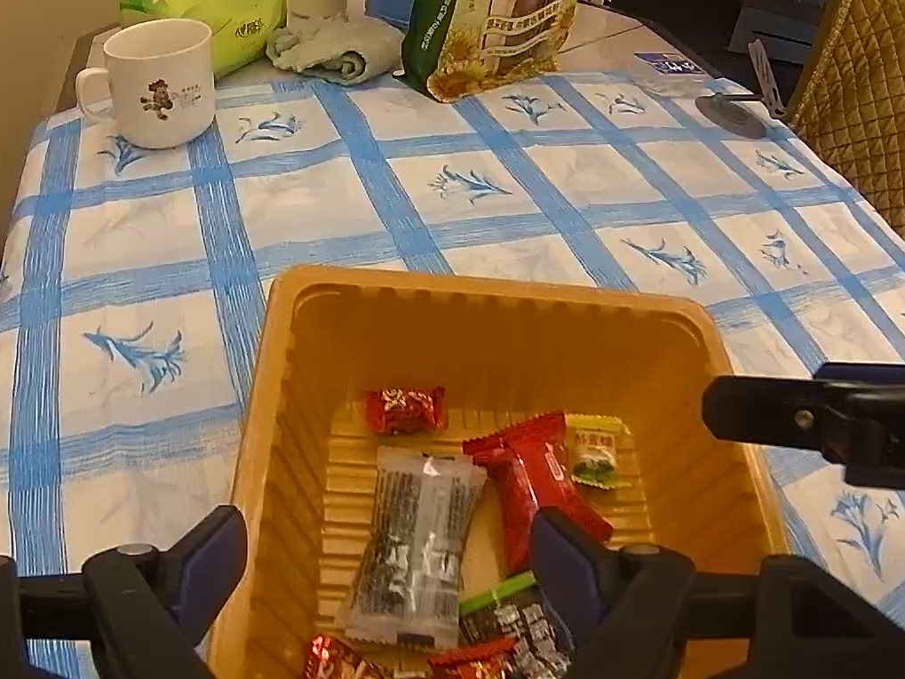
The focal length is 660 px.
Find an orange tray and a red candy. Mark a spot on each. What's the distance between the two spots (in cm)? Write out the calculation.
Orange tray: pixel (512, 350), depth ~ 31.2 cm
Red candy: pixel (393, 410), depth ~ 30.7 cm
Gap across the image ~ 6.3 cm
Depth gap = 31.2 - 30.7 = 0.5 cm
Straight-line distance = sqrt(gap across the image**2 + depth gap**2) = sqrt(6.3**2 + 0.5**2) = 6.3 cm
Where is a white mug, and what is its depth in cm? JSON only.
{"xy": [156, 69], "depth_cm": 41.8}
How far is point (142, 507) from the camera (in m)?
0.28
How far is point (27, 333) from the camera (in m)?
0.34
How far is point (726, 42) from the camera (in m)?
1.03
